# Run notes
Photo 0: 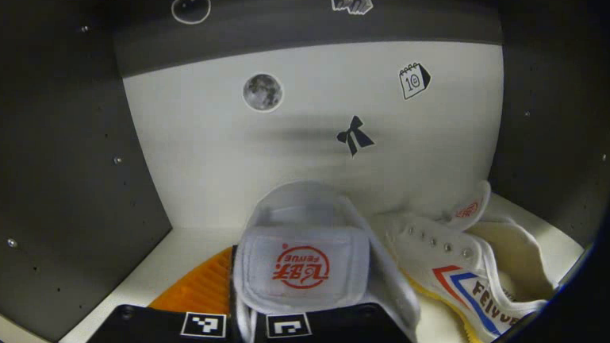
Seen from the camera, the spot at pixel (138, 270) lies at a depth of 22.5 cm.
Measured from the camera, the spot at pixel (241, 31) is 20.6 cm away.
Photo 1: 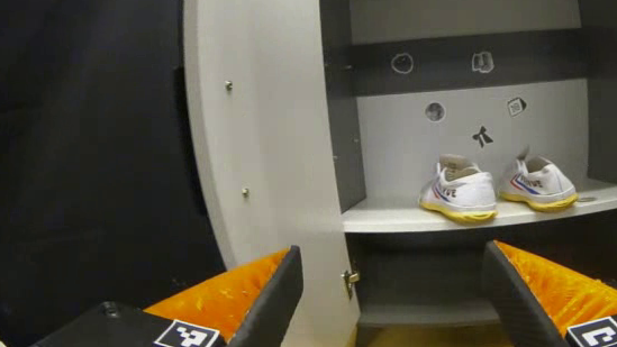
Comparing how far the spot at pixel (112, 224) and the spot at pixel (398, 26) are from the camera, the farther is the spot at pixel (112, 224).
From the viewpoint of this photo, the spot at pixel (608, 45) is 41.7 cm away.
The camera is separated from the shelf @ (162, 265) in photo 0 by 24.3 cm.
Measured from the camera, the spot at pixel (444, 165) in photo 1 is 54.7 cm away.
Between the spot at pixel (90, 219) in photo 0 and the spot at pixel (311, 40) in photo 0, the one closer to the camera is the spot at pixel (90, 219) in photo 0.
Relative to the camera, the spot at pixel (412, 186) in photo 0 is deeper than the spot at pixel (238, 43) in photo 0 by 12.0 cm.
